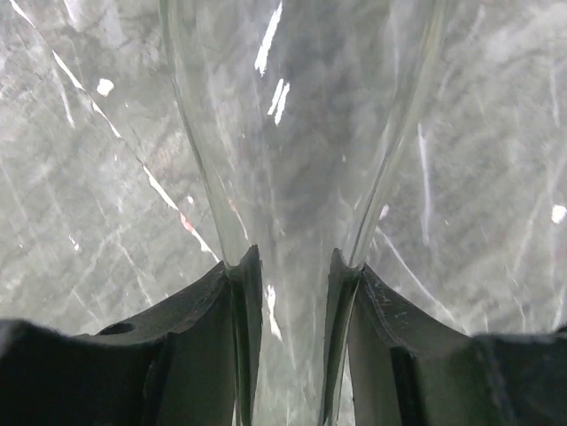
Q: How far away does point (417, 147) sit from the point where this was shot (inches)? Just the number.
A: 7.5
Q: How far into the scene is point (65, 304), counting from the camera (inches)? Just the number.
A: 7.8
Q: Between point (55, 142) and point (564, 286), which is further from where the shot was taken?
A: point (564, 286)
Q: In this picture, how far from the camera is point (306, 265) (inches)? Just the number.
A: 7.9
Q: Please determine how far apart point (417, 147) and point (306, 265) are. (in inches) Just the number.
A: 3.3
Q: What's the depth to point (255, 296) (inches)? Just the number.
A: 8.1
